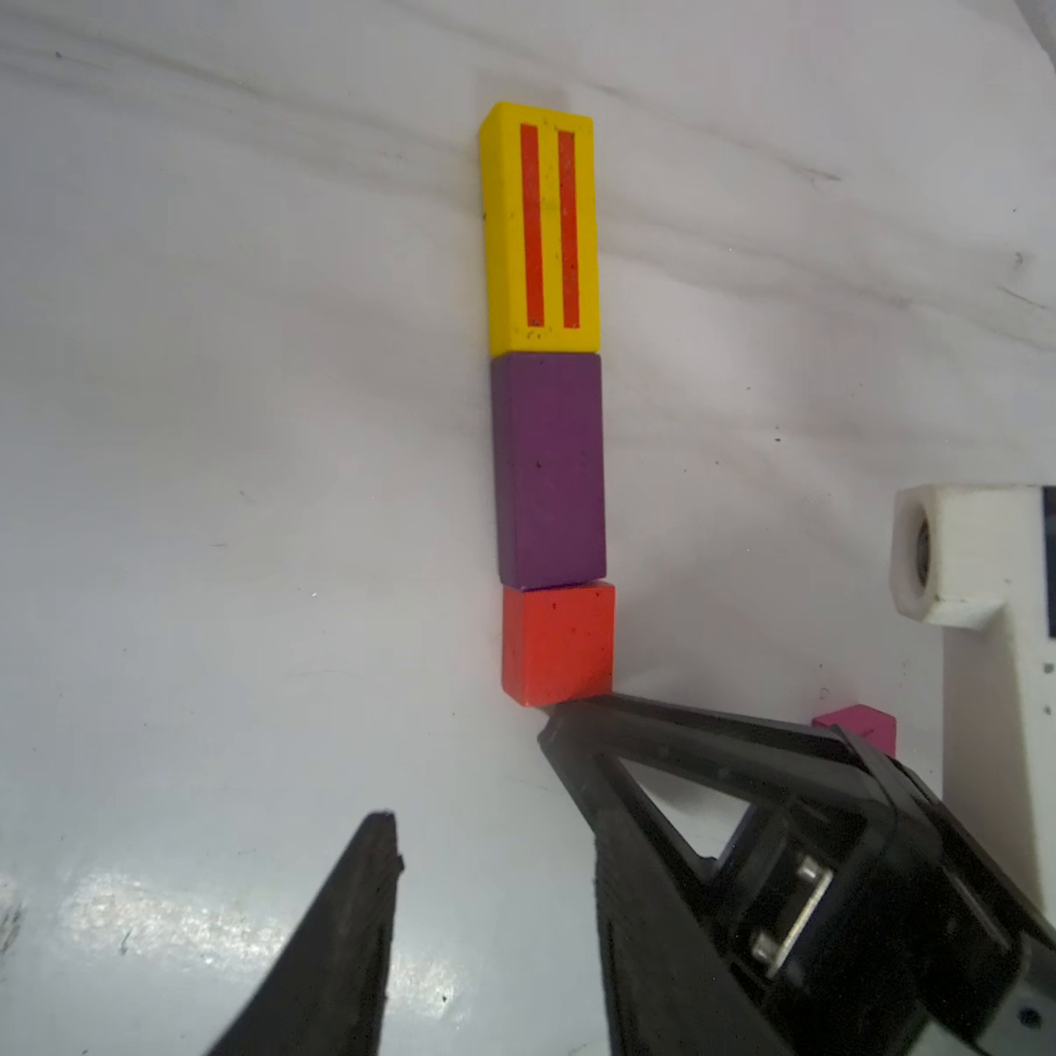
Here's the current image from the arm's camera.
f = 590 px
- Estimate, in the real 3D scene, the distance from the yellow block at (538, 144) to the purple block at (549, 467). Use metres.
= 0.077
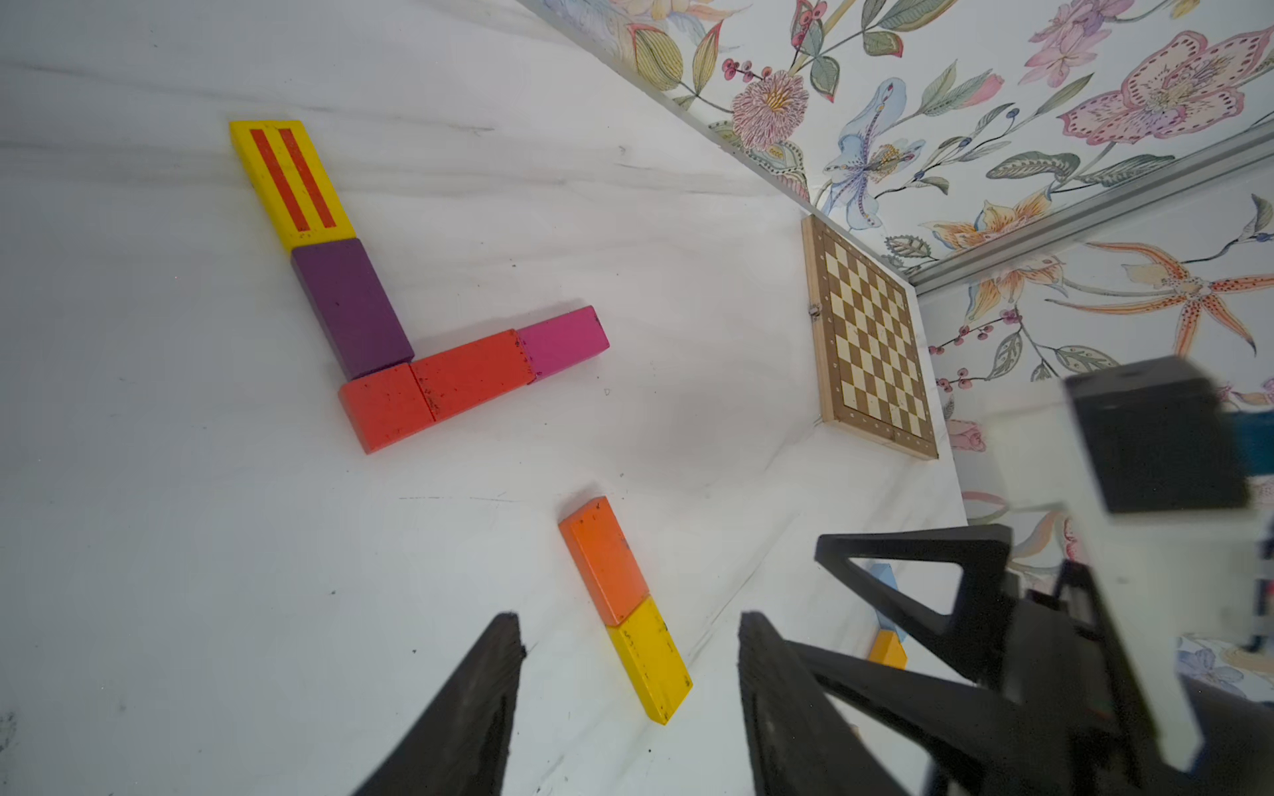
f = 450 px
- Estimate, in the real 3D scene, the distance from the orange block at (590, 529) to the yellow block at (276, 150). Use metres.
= 0.227
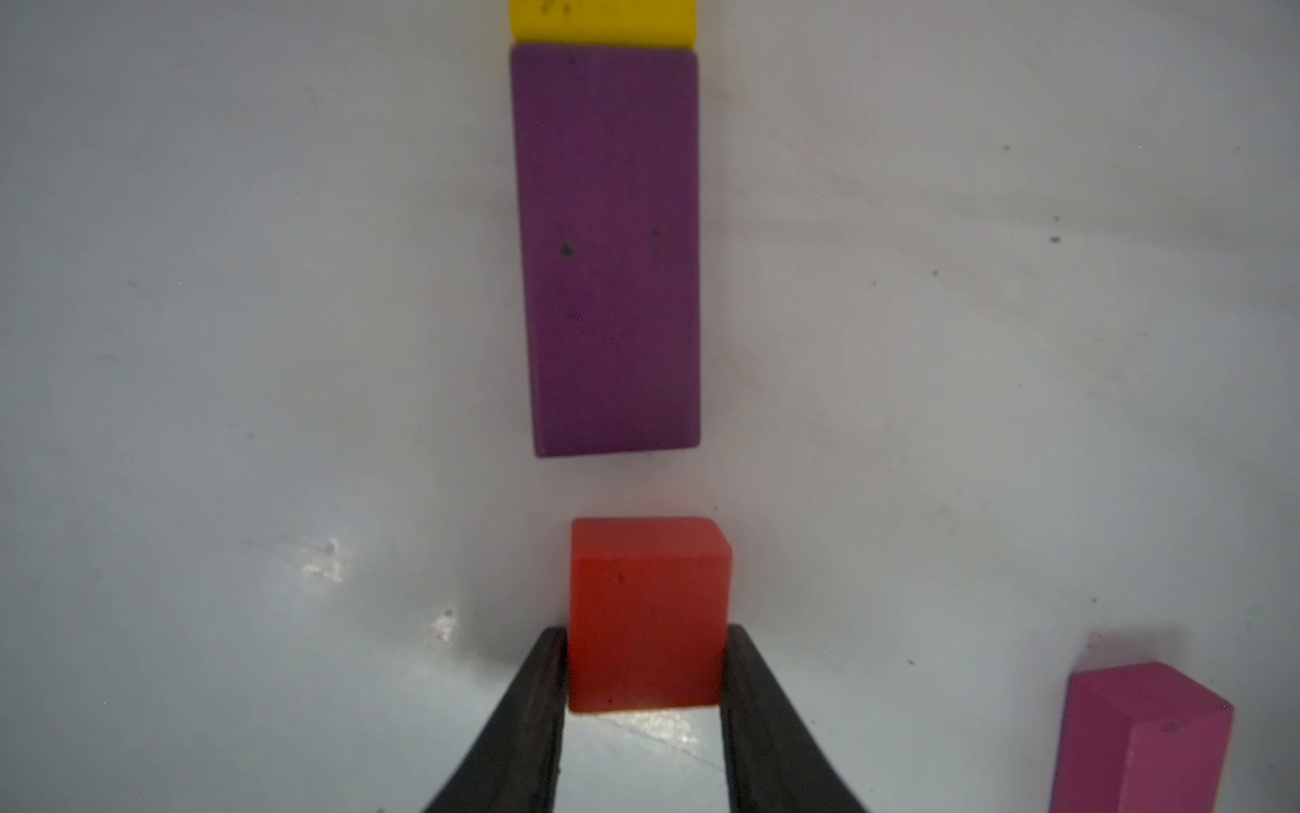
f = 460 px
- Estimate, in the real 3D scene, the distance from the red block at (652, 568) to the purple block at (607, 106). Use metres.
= 0.071
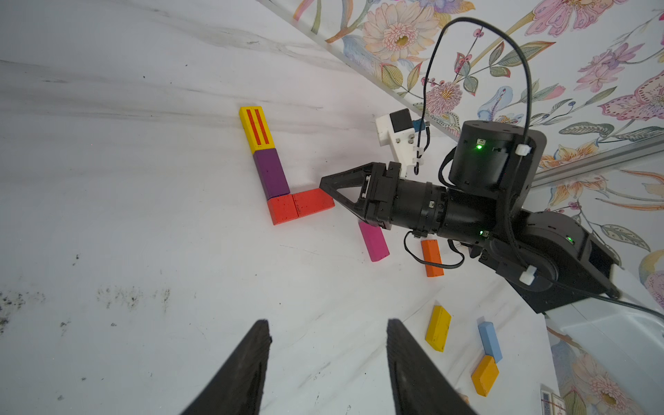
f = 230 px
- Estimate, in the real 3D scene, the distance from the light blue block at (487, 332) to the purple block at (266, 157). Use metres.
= 0.494
